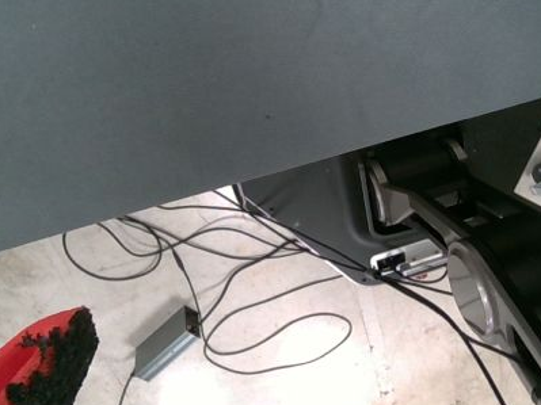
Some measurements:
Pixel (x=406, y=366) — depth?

1.93 m.

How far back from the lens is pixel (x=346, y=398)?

1.97 m.

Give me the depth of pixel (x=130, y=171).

0.26 m.

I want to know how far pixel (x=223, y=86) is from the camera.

0.24 m.

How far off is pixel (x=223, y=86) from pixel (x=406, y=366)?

1.89 m.

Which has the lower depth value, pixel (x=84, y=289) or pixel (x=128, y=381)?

Pixel (x=84, y=289).

